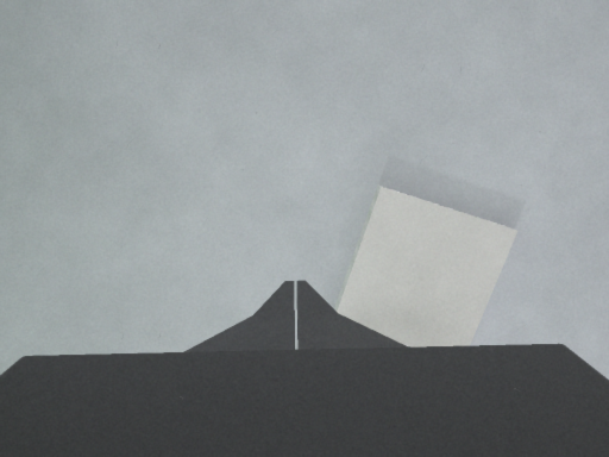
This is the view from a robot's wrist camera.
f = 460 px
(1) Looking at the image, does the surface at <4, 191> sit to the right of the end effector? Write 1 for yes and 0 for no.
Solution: 0
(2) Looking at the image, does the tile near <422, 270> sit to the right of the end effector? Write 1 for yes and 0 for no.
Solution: 1
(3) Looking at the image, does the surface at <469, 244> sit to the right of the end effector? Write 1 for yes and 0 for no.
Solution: 1
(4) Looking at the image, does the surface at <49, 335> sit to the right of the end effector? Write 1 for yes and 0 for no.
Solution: 0
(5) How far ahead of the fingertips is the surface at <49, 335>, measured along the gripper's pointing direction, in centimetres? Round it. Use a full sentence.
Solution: To be level with the surface at <49, 335>, the gripper must still advance 9 centimetres.
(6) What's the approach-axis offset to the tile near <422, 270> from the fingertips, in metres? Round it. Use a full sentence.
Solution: Depth-wise, along the approach, the tile near <422, 270> lies in front of the fingers by 0.09 metres.
